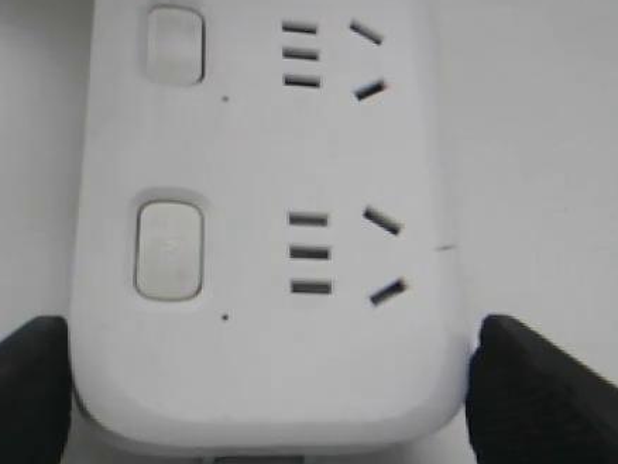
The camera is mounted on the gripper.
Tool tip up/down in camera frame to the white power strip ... up
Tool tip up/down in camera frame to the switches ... up
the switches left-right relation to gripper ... left
